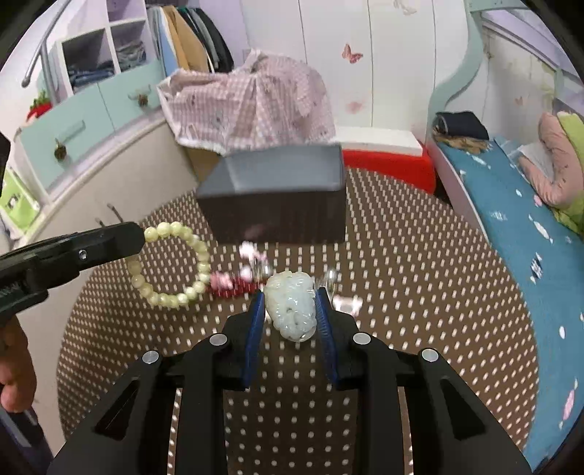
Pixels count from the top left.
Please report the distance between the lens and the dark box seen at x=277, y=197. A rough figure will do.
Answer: 19 cm
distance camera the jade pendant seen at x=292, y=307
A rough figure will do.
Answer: 12 cm
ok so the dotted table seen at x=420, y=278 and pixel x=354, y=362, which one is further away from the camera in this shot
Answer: the dotted table seen at x=420, y=278
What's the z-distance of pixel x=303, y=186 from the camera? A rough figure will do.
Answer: 18 cm
